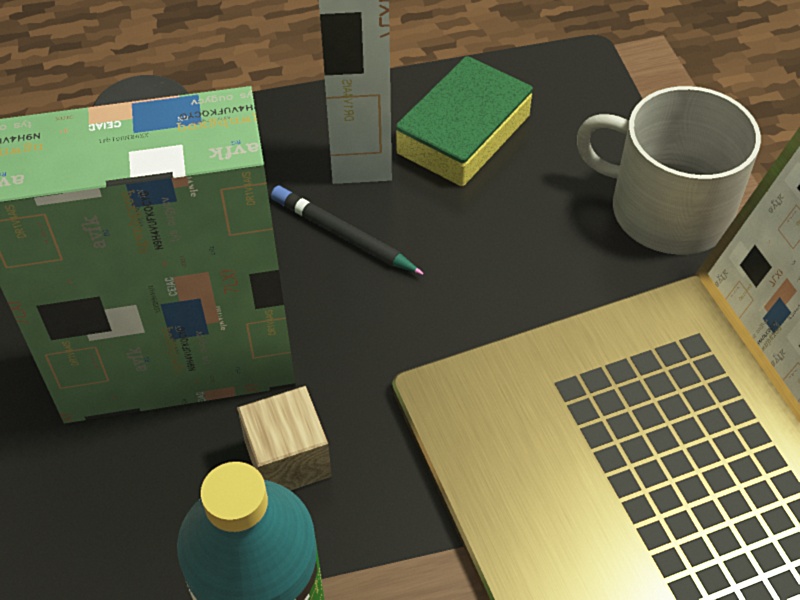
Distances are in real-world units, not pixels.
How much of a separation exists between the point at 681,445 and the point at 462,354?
0.16 meters

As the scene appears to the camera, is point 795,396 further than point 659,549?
Yes

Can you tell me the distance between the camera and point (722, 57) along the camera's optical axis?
2142 millimetres

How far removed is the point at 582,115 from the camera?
0.94 meters

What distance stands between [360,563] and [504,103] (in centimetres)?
38.8

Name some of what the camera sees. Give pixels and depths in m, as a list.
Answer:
- box (143, 253): 0.646 m
- sponge (463, 120): 0.892 m

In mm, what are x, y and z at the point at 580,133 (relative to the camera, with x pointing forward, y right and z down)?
(854, 134, -124)

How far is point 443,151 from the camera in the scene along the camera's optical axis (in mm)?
874

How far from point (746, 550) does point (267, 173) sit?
1.484ft

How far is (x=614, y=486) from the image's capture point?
722 millimetres

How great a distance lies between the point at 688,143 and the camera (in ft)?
2.89

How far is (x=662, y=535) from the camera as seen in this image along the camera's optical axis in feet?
2.30

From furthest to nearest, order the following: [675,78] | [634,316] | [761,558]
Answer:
[675,78], [634,316], [761,558]

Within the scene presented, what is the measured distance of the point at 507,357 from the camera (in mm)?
782

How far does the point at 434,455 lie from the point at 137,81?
0.35m

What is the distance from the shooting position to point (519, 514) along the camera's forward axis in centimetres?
71.1

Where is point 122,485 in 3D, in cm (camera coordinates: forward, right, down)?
(73.8, -17.8, 11.9)

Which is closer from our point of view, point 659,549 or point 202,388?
point 659,549
